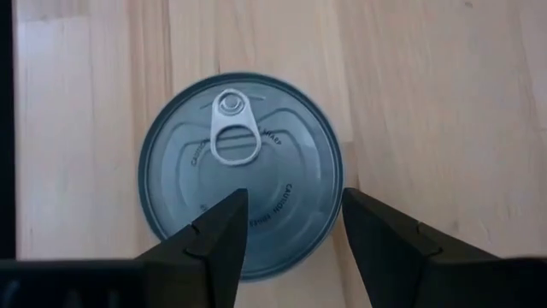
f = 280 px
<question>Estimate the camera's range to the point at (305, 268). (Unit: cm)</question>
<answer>14.4 cm</answer>
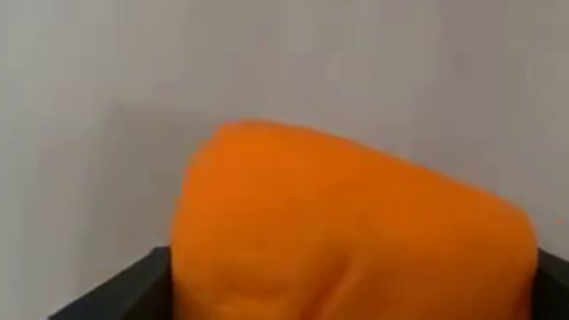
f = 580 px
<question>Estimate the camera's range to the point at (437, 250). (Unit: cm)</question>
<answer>8.4 cm</answer>
